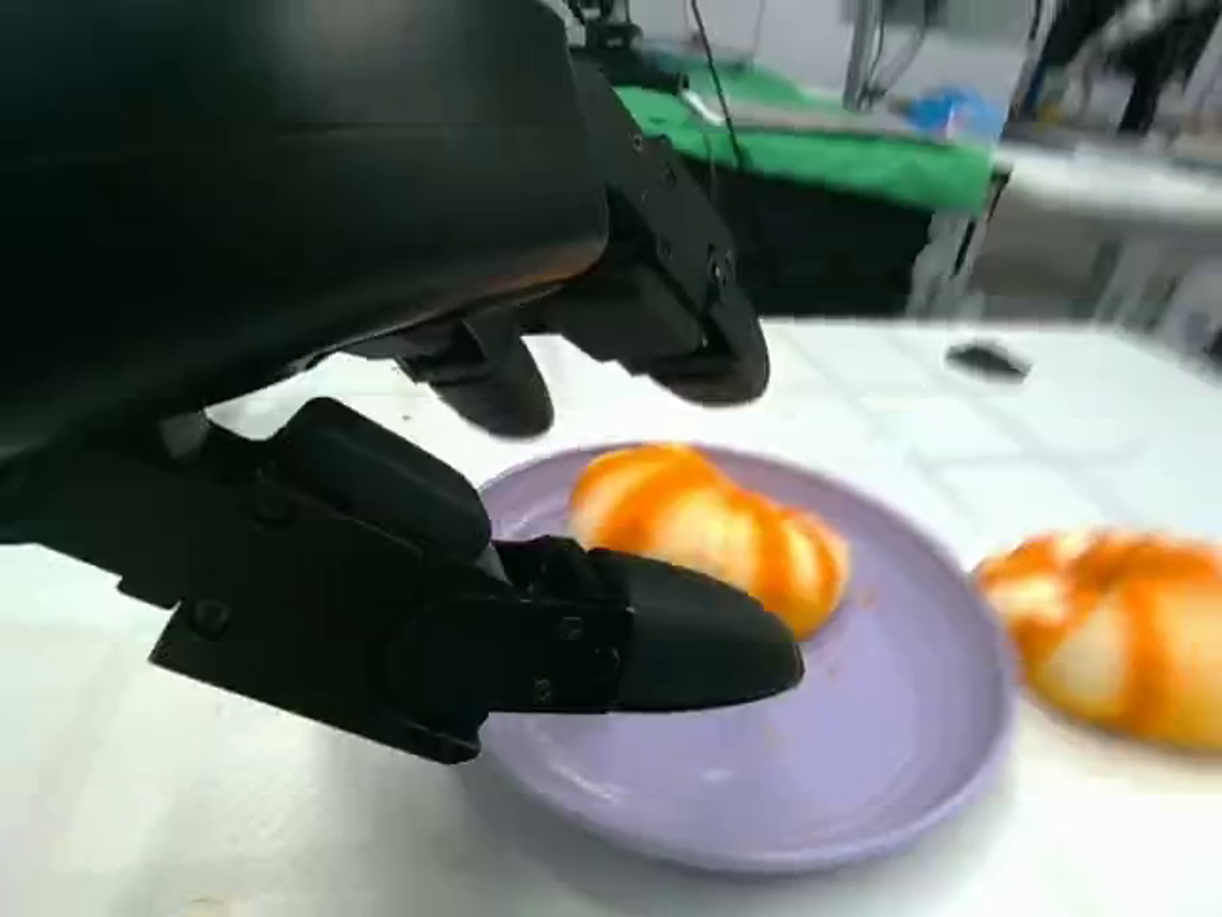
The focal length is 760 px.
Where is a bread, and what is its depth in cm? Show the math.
Position in the image: (655, 501)
Edge pixels: (585, 474), (844, 586)
Apparent size = sqrt((844 - 585)**2 + (586 - 474)**2) = 282 px
Actual size ~ 10.3 cm
Distance from the camera = focal length * actual size / apparent size = 760 * 10.3 / 282 = 27.8 cm
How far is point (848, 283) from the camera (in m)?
0.927
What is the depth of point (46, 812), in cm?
19.5
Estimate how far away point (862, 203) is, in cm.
87.3
